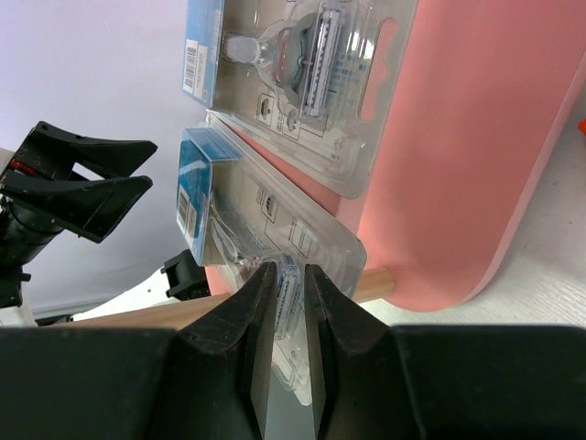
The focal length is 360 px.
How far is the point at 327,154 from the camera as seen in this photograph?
158 mm

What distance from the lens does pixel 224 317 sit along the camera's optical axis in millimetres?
86

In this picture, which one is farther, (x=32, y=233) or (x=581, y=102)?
(x=32, y=233)

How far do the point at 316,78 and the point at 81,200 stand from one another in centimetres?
28.9

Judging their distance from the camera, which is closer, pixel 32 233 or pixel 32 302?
pixel 32 233

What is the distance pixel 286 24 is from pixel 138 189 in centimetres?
25.3

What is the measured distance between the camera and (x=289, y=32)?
6.03 inches

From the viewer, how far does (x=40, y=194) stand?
1.062 feet

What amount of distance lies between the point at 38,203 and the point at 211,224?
0.681 ft

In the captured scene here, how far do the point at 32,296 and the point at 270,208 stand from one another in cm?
84.0

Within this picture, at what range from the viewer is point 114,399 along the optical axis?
30 millimetres

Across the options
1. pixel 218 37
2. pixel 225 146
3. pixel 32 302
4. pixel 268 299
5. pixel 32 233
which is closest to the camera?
pixel 268 299

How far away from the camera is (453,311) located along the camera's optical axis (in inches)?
12.81

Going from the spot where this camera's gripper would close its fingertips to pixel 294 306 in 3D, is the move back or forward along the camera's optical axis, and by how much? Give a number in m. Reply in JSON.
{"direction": "forward", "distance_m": 0.026}

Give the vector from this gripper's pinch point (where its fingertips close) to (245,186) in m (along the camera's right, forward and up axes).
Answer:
(-0.024, 0.066, 0.038)

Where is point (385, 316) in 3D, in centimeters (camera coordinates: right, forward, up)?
(10.4, 39.8, -10.8)

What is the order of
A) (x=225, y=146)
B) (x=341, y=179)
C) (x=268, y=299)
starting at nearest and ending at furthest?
(x=268, y=299) → (x=341, y=179) → (x=225, y=146)

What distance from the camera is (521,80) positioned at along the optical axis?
24.2cm

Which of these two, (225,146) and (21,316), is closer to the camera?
(225,146)

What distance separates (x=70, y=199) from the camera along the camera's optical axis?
0.34 meters

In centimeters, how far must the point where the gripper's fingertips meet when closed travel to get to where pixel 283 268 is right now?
2.3

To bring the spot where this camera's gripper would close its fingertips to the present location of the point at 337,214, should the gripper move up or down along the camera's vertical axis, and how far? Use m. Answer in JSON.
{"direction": "up", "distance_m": 0.020}

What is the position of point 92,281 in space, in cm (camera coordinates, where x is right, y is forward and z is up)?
(-47.0, 84.9, -14.9)

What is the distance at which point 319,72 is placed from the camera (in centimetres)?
14.5

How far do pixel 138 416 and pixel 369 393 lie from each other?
2.4 cm

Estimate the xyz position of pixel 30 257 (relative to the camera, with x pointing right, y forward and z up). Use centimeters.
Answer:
(-30.0, 41.0, -4.4)

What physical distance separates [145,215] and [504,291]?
757mm
